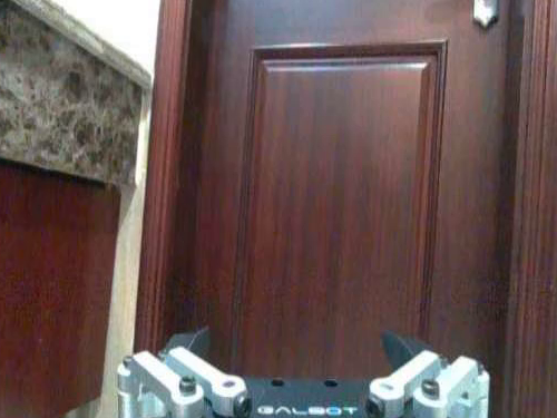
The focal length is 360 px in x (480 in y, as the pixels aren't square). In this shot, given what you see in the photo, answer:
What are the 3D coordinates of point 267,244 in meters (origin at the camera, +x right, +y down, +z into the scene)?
(-0.025, 0.063, 0.844)

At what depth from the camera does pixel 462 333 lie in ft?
2.332

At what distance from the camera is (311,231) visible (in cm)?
81.6

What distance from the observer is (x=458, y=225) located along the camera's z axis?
725mm

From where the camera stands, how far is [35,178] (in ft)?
2.089

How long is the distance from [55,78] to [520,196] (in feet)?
2.656

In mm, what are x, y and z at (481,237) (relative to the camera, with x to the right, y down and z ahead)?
(402, 43, 710)

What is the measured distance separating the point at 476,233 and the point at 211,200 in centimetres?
58.8

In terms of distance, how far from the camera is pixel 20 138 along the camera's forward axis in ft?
1.870

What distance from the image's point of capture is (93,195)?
760mm

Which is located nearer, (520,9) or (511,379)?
(511,379)

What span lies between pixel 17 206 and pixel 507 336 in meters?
0.848

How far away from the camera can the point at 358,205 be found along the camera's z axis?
2.586ft

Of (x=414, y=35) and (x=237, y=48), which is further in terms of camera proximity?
(x=237, y=48)

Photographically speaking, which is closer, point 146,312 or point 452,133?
point 452,133

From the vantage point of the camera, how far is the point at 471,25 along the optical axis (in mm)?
739

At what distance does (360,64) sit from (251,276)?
43.9 cm

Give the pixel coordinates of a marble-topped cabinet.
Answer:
(16, 203)
